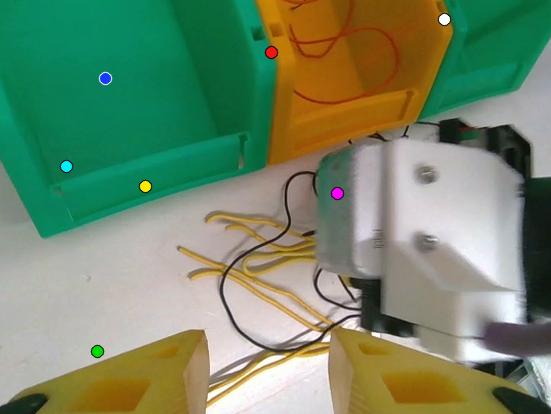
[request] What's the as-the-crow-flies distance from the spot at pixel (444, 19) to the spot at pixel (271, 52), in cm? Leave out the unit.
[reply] 12.0
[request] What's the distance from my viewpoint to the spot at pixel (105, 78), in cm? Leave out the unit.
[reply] 22.5
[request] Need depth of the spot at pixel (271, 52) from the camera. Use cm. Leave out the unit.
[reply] 18.4
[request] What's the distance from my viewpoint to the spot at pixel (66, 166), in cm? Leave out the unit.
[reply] 21.2
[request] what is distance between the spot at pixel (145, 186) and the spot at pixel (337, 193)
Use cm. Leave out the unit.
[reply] 11.0
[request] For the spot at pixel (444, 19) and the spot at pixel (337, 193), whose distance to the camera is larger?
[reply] spot at pixel (444, 19)
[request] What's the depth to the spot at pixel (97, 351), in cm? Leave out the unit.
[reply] 21.1
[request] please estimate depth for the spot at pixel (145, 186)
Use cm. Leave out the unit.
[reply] 19.7
